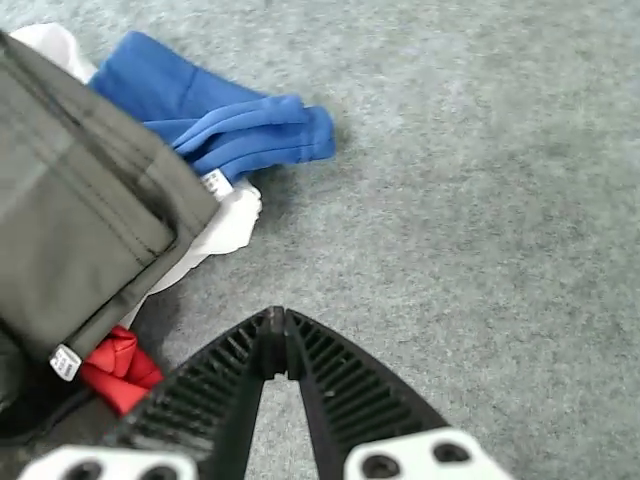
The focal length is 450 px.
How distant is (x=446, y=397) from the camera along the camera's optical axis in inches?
8.83

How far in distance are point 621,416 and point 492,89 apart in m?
0.172

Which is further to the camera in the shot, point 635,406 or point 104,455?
point 635,406

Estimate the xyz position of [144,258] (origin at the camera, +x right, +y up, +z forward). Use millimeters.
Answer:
(-70, -10, 194)

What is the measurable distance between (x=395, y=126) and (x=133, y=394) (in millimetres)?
190

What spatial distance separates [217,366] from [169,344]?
155 millimetres

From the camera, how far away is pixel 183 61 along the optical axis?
247mm

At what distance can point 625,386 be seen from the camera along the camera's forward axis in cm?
21.6

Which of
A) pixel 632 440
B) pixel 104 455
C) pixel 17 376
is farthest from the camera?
pixel 632 440

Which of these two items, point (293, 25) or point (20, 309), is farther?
point (293, 25)

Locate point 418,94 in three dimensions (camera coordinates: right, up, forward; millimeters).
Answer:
(59, 76, 244)

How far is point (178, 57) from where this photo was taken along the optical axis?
0.247 meters

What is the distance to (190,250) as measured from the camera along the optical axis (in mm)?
215

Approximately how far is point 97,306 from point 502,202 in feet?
0.650

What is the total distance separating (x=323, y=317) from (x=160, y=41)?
0.186 meters

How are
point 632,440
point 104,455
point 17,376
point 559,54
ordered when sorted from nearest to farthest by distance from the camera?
1. point 104,455
2. point 17,376
3. point 632,440
4. point 559,54

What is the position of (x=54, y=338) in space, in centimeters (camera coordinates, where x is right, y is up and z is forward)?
(-10.9, -4.4, 19.5)

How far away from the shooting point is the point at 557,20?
0.241 m

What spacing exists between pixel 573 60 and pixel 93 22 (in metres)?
0.274

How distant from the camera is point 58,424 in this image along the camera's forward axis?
0.637 feet

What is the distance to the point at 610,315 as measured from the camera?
22.0 cm

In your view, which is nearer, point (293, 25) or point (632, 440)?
point (632, 440)

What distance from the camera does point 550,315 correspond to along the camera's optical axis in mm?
223
